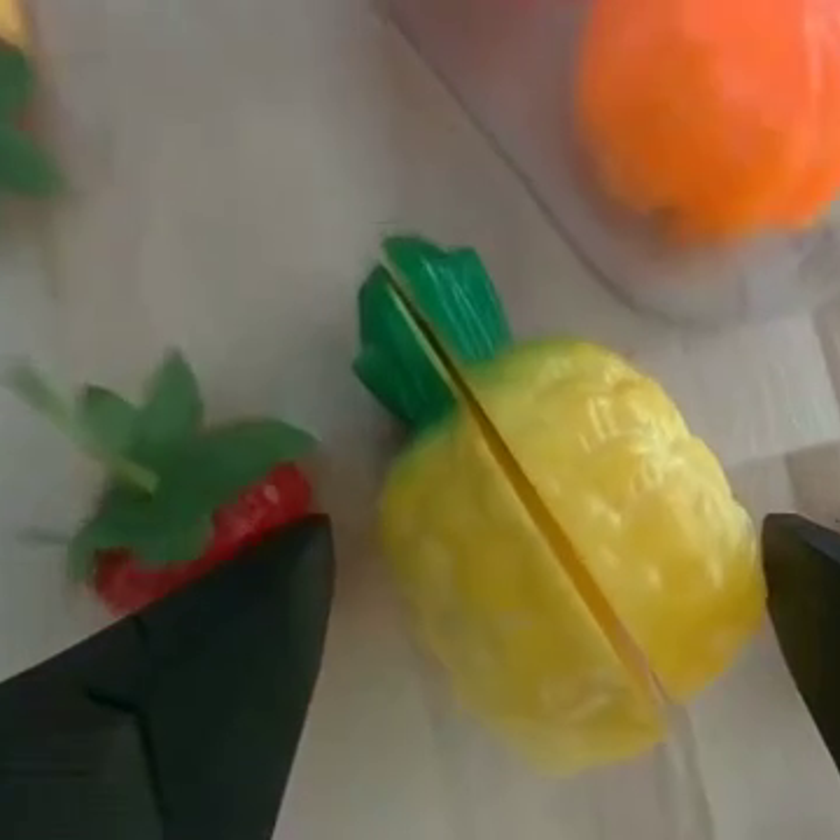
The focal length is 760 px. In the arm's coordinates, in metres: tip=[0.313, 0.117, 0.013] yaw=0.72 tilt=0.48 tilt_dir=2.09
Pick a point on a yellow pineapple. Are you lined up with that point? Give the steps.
Yellow pineapple: pixel (556, 561)
Spot straight below the gripper: (571, 546)
Error right in the picture: about -0.005 m
Error up in the picture: about -0.001 m
Picture right, in the arm's axes = (cos(yaw), sin(yaw)) = (cos(0.72), sin(0.72)) = (0.752, 0.659)
Picture up, in the arm's axes = (-sin(yaw), cos(yaw)) = (-0.659, 0.752)
Move = error right * picture right + error up * picture up = -0.005 * (0.752, 0.659) + (-0.001) * (-0.659, 0.752) = (-0.003, -0.004) m
Target = tip + move = (0.313, 0.117) + (-0.003, -0.004) = (0.310, 0.113) m
Distance to move = sqrt((-0.003)^2 + (-0.004)^2) = 0.005 m
Lined up (within 0.02 m)? 0.005 < 0.02, so yes
